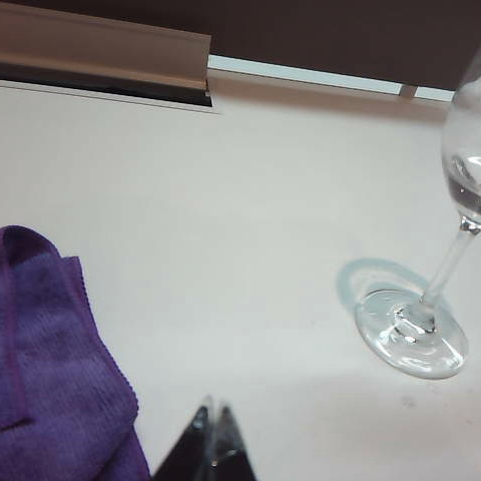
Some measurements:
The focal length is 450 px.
Operator: Is the purple cloth at pixel (18, 361) still farther away than 200 millimetres along the line the tool tip is pointing?
(1) Yes
(2) No
Robot: (2)
Operator: Check whether the purple cloth at pixel (18, 361) lies right of the TCP.
(1) No
(2) Yes
Robot: (1)
